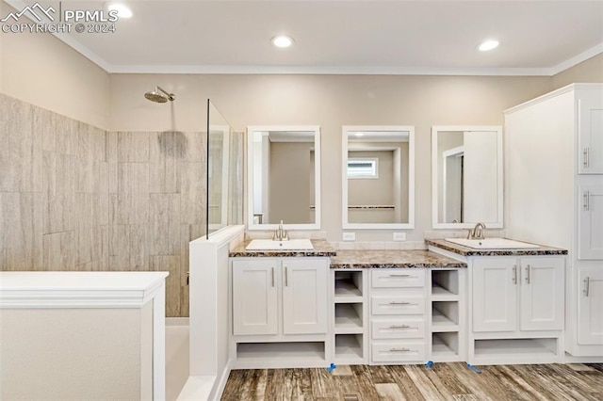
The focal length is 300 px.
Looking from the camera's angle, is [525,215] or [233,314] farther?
[525,215]

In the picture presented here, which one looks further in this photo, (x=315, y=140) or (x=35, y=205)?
(x=315, y=140)

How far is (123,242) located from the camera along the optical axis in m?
2.91

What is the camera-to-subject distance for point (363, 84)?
3006 mm

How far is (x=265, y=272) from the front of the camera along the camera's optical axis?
7.83 ft

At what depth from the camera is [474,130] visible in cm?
304

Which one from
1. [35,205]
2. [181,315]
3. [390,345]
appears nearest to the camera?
[35,205]

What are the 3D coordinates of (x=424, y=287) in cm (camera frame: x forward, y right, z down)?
(243, 99, 70)

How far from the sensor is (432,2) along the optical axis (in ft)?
6.52

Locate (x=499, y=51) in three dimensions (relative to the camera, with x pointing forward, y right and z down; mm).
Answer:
(2656, 1745, -1314)

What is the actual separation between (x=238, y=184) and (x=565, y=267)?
2.85 metres

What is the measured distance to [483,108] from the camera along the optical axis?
3053 millimetres

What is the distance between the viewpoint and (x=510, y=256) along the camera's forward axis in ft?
7.90

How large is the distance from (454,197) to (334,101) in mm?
1542

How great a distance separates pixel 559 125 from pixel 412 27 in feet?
4.76

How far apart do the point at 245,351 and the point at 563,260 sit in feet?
8.78

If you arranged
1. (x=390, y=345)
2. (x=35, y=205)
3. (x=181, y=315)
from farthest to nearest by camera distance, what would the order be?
(x=181, y=315) > (x=390, y=345) > (x=35, y=205)

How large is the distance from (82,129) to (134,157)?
48 centimetres

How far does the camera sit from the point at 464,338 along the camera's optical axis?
2.43 metres

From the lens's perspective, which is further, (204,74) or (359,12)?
(204,74)

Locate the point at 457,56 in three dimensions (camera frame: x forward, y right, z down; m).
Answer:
(2.73, 1.41, -1.31)

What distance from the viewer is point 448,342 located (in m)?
2.60

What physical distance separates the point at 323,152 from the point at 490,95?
178cm
